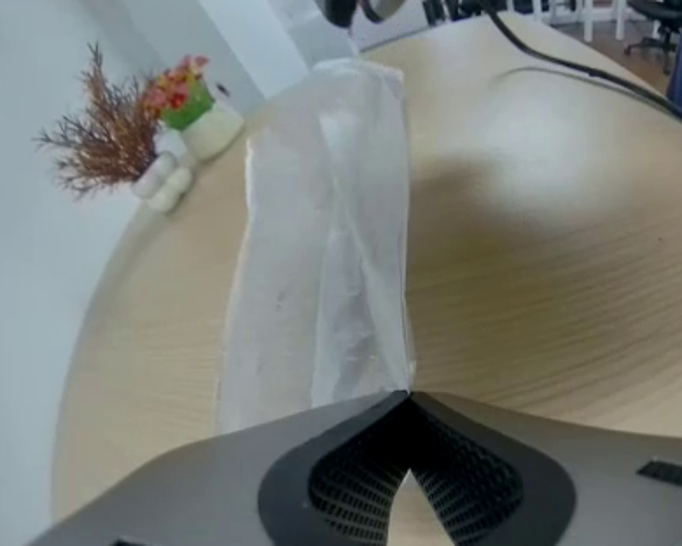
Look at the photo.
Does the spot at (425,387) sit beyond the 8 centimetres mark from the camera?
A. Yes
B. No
A
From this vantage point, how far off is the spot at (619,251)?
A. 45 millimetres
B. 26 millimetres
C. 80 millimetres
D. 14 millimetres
C
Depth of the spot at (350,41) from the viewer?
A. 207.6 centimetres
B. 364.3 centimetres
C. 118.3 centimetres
C
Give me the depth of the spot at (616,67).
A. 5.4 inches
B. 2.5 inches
A
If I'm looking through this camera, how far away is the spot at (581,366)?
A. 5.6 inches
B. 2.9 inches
B
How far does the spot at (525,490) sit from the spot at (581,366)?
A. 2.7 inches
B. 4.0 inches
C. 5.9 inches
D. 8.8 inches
A
